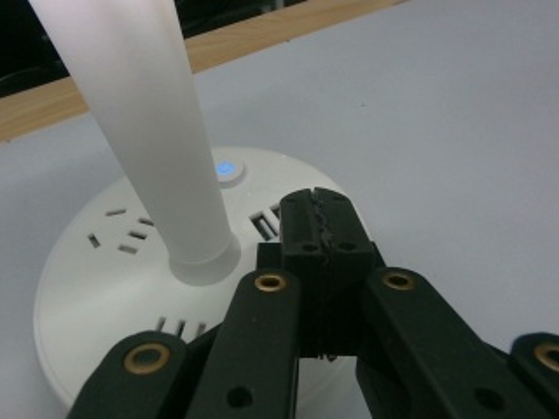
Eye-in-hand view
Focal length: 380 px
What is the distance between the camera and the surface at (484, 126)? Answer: 0.212 meters
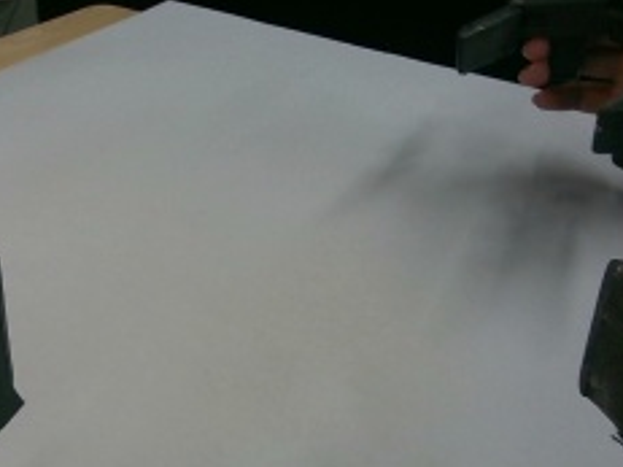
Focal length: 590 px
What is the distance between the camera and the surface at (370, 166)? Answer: 0.416 meters
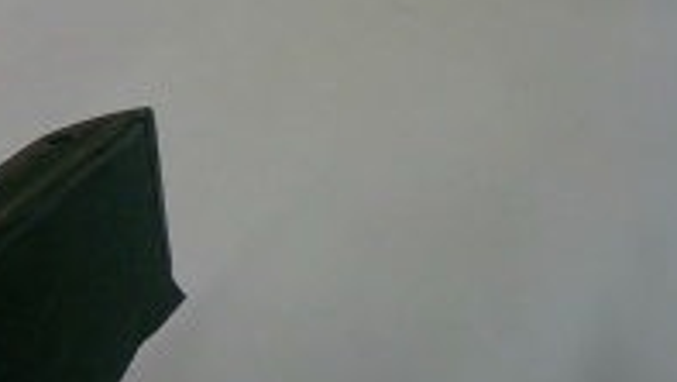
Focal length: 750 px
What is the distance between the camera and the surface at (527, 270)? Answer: 0.197 meters
